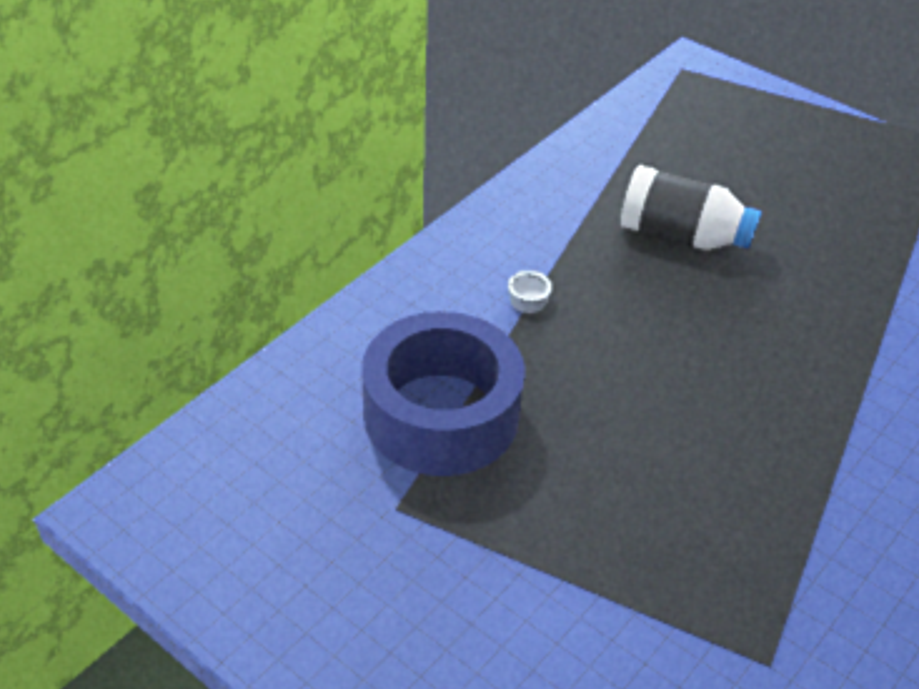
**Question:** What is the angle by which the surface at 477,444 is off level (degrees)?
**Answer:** roughly 90°

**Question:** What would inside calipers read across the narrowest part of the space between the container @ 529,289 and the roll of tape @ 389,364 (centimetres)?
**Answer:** roughly 7 centimetres

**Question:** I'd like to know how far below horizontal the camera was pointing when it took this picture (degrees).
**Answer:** roughly 45°

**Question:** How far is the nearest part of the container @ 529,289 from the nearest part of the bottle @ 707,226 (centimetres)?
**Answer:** roughly 9 centimetres

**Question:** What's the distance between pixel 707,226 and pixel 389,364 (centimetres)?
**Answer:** roughly 29 centimetres

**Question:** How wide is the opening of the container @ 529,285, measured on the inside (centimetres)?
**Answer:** roughly 3 centimetres

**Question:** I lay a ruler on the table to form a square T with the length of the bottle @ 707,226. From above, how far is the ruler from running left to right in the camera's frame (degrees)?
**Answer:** roughly 70°

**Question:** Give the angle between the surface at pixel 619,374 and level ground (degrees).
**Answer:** roughly 0°

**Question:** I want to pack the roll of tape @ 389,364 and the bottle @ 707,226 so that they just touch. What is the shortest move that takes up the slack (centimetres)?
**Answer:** roughly 19 centimetres

